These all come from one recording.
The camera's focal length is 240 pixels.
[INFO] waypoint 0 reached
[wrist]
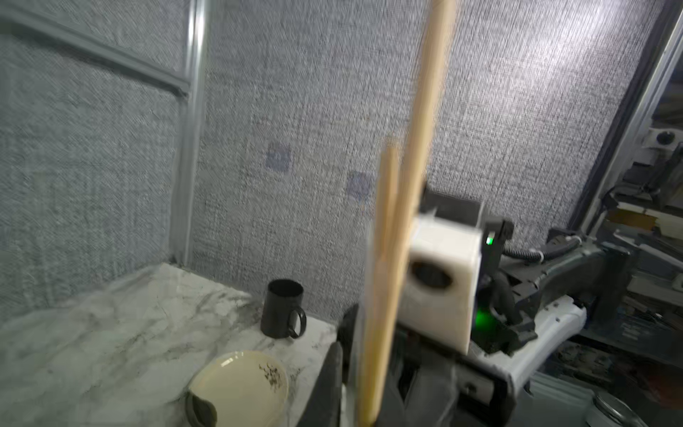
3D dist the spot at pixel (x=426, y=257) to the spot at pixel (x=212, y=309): 58 cm.
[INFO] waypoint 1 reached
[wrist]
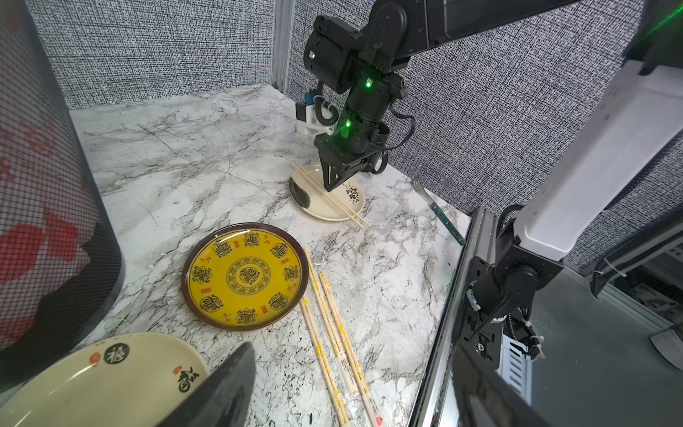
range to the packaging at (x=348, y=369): 28 cm.
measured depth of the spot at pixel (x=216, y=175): 41 cm.
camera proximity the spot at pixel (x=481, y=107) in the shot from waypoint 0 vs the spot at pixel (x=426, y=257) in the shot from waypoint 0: The spot at pixel (x=426, y=257) in the shot from waypoint 0.
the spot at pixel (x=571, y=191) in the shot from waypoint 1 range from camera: 25 cm.
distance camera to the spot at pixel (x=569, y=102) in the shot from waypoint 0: 51 cm.
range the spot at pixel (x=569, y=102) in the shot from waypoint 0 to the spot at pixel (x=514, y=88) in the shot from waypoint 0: 11 cm.
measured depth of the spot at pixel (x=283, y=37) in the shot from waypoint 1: 69 cm.
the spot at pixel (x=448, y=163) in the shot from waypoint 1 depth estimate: 64 cm.
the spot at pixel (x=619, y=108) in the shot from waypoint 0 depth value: 50 cm.
